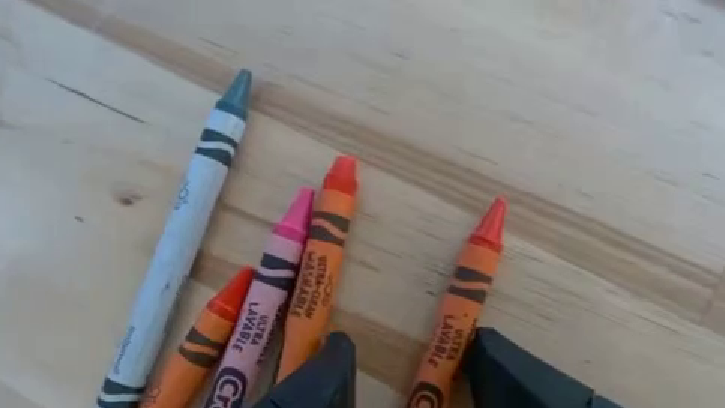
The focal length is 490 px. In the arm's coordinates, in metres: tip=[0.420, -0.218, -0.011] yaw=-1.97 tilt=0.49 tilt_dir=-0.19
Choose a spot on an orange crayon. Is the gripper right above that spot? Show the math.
Orange crayon: at (188, 368)
Going straight down, the gripper lands at: (423, 353)
Error right in the image ≈ -0.049 m
Error up in the image ≈ -0.003 m
Image right, in the arm's axes = (cos(yaw), sin(yaw)) = (cos(-1.97), sin(-1.97)) = (-0.389, -0.921)
Image up, in the arm's axes = (-sin(yaw), cos(yaw)) = (0.921, -0.389)
Move = error right × image right + error up × image up = -0.049 × (-0.389, -0.921) + (-0.003) × (0.921, -0.389) = (0.016, 0.046) m
New position = tip + move = (0.420, -0.218) + (0.016, 0.046) = (0.436, -0.172) m
Length of the move = √(0.016² + 0.046²) = 0.049 m
Lined up (within 0.02 m)? 0.049 ≥ 0.02, so no
